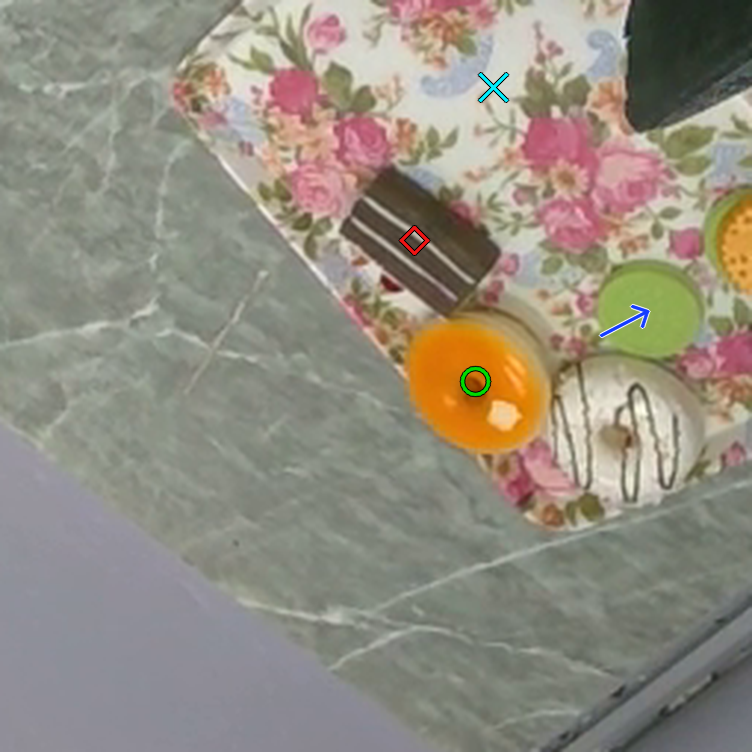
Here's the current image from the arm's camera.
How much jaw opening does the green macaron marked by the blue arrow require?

4.1 centimetres.

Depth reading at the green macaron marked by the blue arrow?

49.9 centimetres.

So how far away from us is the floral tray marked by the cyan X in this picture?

49.2 centimetres.

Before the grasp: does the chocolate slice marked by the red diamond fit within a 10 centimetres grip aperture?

Yes.

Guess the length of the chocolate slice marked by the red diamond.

6.6 centimetres.

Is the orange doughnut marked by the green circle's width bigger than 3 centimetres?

Yes.

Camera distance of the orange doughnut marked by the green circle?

53.4 centimetres.

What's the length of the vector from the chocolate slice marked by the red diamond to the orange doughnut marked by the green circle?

7.6 centimetres.

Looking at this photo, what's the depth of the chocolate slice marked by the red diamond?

51.4 centimetres.

